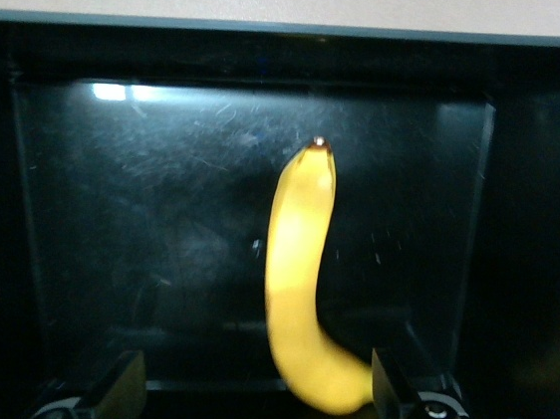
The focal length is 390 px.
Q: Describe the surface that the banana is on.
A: The banana is on the shiny, scratched black bottom of a bin or tray.
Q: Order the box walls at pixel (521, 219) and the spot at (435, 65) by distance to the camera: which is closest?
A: The spot at (435, 65).
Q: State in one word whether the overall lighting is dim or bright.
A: Dim
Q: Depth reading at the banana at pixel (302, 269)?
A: Approx. 0.23 meters.
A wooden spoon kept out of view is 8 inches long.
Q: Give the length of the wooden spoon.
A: The wooden spoon is 8 inches long.
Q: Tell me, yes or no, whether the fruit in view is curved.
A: Yes, it is curved.
